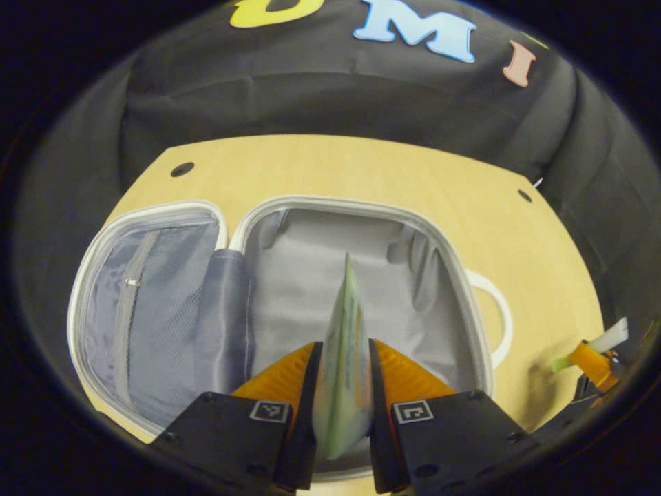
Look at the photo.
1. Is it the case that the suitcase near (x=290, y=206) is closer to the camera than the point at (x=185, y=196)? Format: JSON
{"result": true}
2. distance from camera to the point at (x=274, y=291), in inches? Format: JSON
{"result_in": 9.1}
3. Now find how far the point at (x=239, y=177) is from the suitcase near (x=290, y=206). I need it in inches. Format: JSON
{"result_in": 9.1}
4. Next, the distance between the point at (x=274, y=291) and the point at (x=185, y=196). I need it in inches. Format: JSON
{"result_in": 12.2}
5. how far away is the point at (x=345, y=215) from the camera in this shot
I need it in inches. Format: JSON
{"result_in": 9.8}
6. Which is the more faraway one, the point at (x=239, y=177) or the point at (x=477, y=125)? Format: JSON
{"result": "point at (x=477, y=125)"}
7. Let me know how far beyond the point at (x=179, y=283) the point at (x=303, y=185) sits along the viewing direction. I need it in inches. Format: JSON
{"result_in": 7.6}
